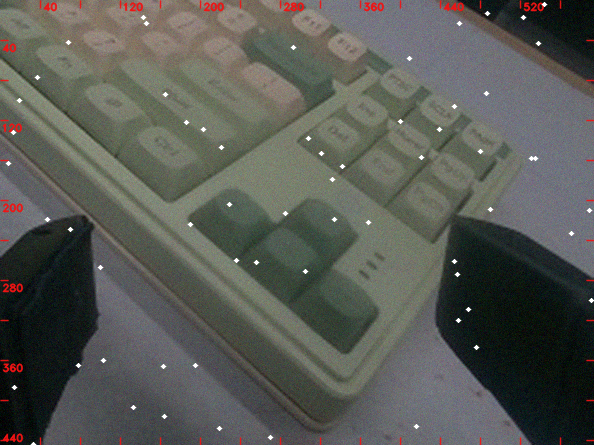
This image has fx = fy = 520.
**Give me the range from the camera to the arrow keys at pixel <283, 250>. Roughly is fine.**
144 millimetres

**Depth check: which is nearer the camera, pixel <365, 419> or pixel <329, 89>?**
pixel <365, 419>

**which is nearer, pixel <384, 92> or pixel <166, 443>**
pixel <166, 443>

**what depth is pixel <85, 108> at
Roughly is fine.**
154 millimetres

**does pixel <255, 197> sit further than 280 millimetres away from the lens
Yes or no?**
no

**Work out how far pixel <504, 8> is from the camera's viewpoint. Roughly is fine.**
1518 millimetres

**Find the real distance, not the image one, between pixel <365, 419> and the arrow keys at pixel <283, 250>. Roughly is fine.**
56 millimetres

